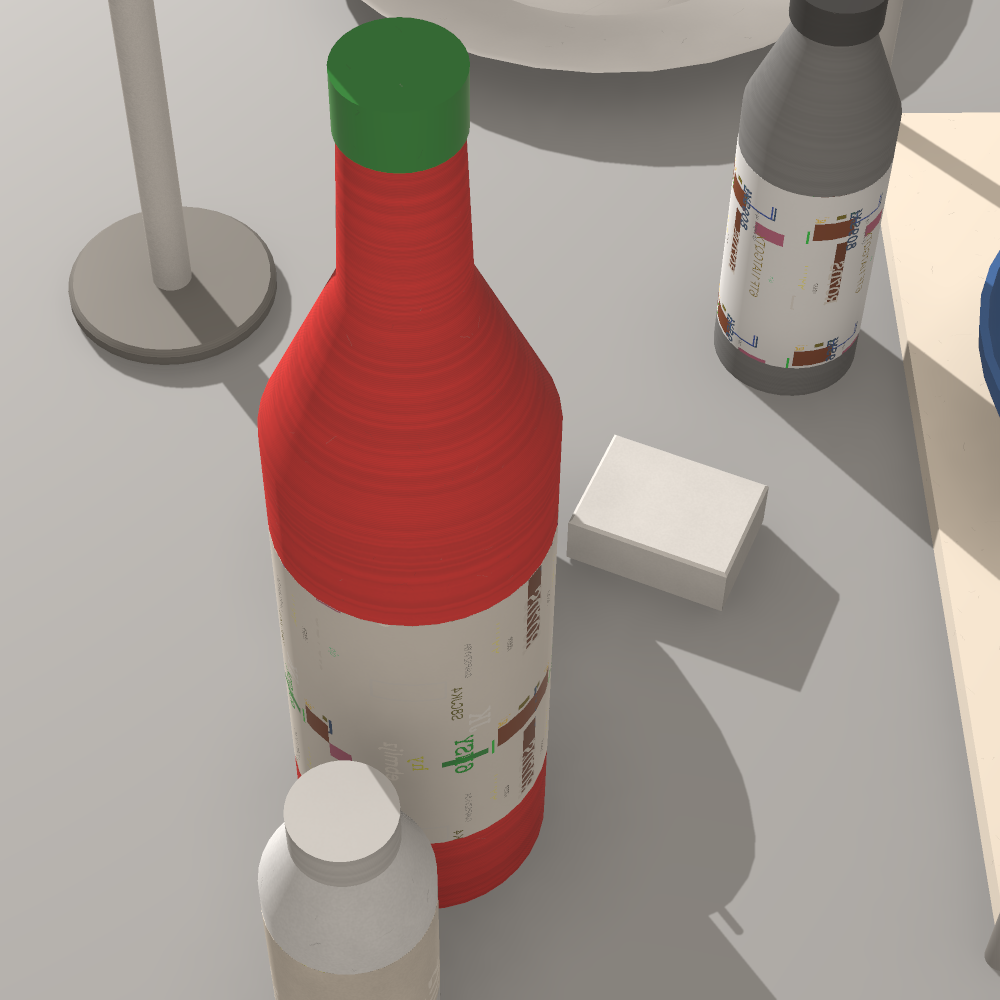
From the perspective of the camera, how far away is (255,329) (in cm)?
83.6

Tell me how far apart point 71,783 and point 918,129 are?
1.359 feet

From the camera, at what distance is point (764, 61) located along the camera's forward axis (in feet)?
2.42

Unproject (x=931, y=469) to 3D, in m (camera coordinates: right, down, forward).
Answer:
(0.148, -0.010, 0.787)

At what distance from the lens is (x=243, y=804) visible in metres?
0.72

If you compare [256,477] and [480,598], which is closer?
[480,598]

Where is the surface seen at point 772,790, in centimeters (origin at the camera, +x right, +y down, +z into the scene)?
(8.6, 9.1, 72.1)

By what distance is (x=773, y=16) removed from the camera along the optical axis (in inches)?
36.33

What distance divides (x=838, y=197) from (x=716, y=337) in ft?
0.33

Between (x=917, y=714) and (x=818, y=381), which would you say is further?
(x=818, y=381)

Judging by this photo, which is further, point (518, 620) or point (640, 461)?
point (640, 461)

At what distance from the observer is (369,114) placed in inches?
18.61

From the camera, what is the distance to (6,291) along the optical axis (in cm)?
84.9

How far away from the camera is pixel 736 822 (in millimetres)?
714

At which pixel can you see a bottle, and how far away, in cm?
(807, 199), 74.5 cm

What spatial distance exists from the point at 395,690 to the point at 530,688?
4.6cm

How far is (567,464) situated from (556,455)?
9.31 inches

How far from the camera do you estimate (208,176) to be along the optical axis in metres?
0.89
